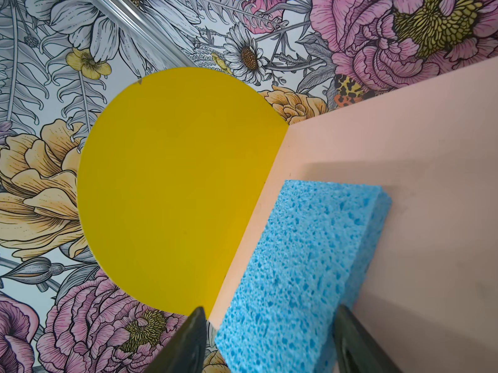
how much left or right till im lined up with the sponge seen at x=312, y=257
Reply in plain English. For the fingers to line up with the sponge seen at x=312, y=257, the hand should shift 2.5 centimeters to the right.
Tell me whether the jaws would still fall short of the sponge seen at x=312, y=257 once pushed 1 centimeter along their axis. yep
